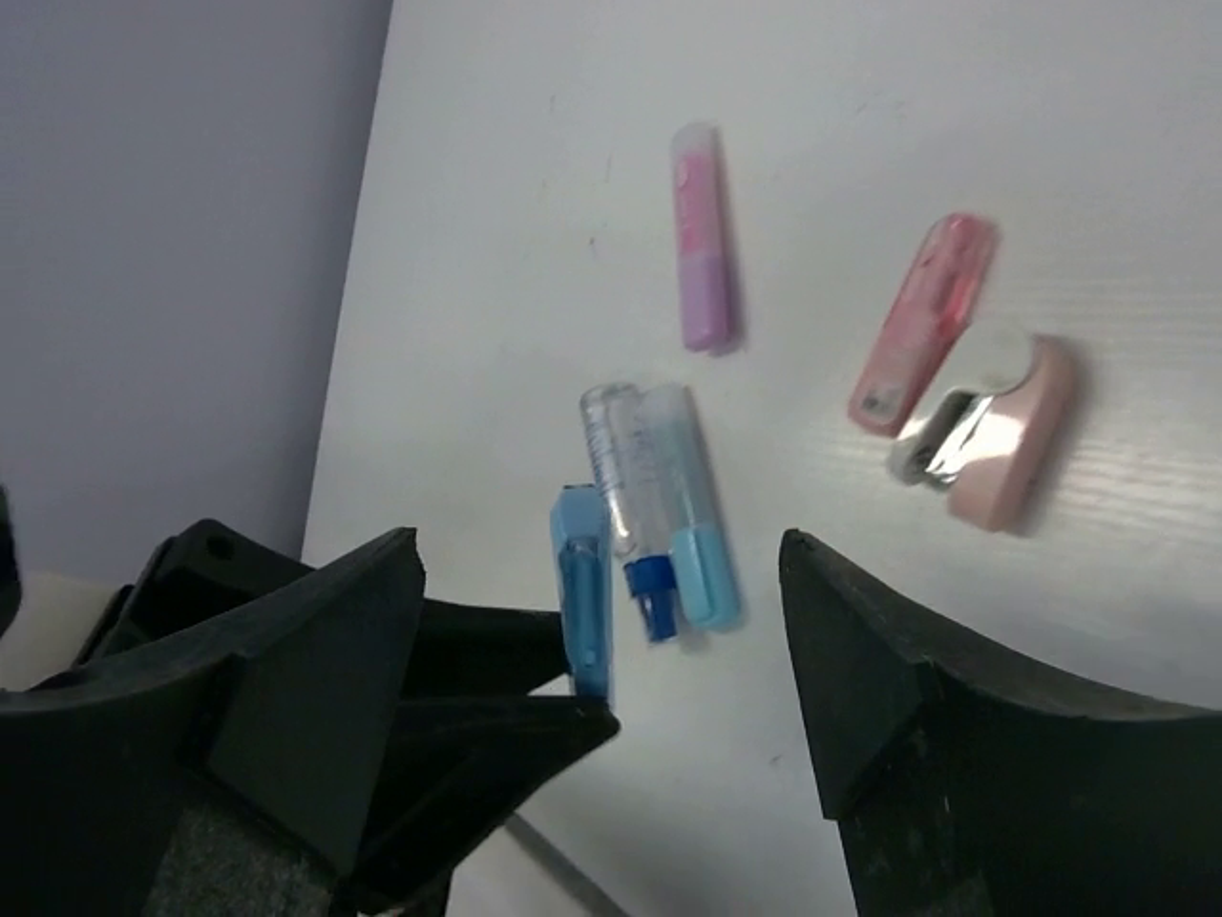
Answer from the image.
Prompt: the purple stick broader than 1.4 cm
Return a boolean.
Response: True

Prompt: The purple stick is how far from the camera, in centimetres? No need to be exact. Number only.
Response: 35

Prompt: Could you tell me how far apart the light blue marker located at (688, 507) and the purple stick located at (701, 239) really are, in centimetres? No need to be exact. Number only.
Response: 13

